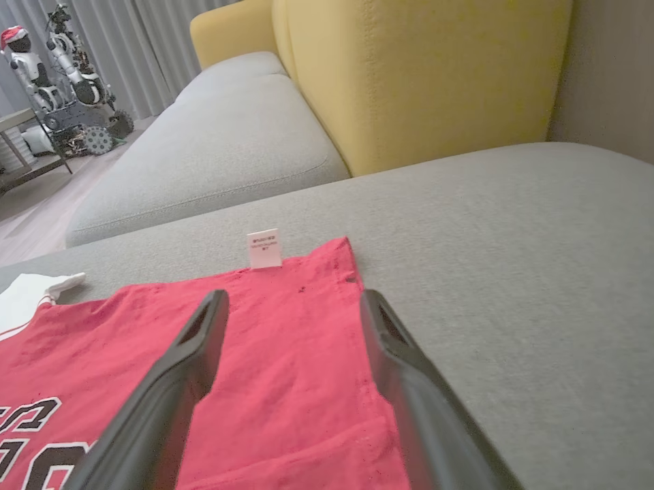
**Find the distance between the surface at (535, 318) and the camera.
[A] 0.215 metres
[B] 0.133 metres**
A

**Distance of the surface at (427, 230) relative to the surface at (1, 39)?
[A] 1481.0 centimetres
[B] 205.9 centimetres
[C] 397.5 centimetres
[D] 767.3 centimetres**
C

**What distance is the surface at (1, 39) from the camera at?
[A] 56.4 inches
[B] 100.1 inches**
B

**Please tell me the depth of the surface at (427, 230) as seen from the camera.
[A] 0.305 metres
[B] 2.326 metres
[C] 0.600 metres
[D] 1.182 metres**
A

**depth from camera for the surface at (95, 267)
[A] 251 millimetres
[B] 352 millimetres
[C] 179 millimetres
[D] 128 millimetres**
B

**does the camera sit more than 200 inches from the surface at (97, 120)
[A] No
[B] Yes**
A

